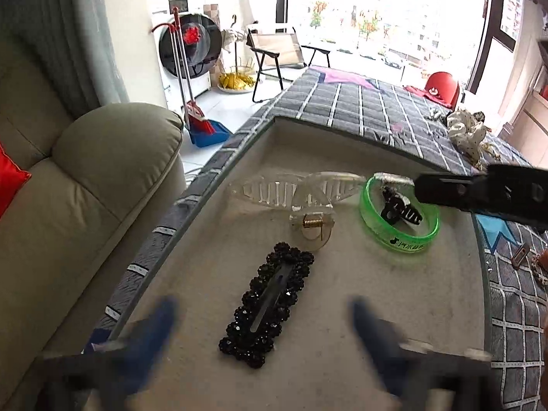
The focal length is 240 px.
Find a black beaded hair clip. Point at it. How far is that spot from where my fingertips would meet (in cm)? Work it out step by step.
Where the fingertips would meet: pixel (262, 294), depth ~ 13.1 cm
Black beaded hair clip: pixel (269, 298), depth ~ 13.4 cm
Ahead = object depth - fingertip depth = 13.4 - 13.1 = 0.3 cm
Right of the fingertips ~ 0.4 cm
Down from the fingertips ~ 0.3 cm
Distance = sqrt(ahead**2 + right**2 + down**2) = sqrt(0.3**2 + 0.4**2 + 0.3**2) = 0.6 cm
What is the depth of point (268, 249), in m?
0.162
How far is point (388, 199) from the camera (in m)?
0.176
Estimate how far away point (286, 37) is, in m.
1.242
